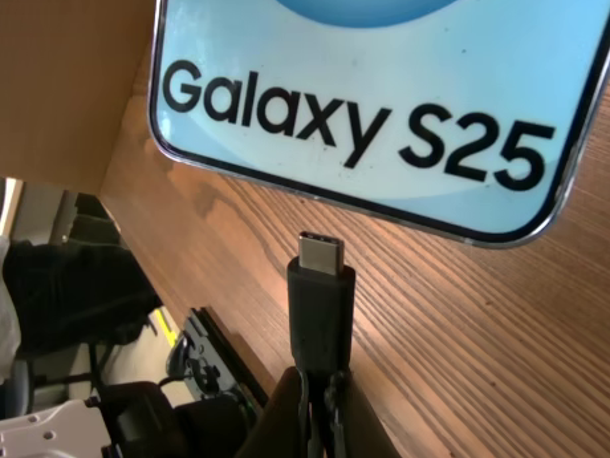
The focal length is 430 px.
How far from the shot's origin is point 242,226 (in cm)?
48.2

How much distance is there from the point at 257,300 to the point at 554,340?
0.920ft

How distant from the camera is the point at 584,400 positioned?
0.25 m

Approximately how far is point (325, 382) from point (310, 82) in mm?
59

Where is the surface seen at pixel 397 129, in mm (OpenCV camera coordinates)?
(13, -14, 60)

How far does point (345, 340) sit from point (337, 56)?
5.3 cm

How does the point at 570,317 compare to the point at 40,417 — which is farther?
the point at 40,417

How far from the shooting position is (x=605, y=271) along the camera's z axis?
24.3 cm

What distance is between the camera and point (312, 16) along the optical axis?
0.206 feet

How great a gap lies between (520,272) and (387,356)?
12.2cm

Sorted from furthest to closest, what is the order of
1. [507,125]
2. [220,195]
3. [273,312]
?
1. [220,195]
2. [273,312]
3. [507,125]

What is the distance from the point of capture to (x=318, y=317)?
8.4 centimetres

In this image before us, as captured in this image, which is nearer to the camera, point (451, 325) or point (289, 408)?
point (289, 408)

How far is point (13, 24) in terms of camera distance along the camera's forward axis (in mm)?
581

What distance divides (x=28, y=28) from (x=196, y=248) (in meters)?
0.39

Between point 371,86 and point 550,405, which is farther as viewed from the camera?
point 550,405

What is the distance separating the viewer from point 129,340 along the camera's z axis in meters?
2.21

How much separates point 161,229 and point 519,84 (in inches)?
23.58

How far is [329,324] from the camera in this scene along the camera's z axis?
3.32 inches

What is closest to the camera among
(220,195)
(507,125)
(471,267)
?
(507,125)

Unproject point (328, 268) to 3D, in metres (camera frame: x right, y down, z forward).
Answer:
(0.005, 0.008, 0.082)

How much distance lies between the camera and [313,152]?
2.60 inches

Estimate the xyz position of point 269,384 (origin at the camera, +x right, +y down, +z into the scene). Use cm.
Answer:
(-3.4, 15.5, 43.0)
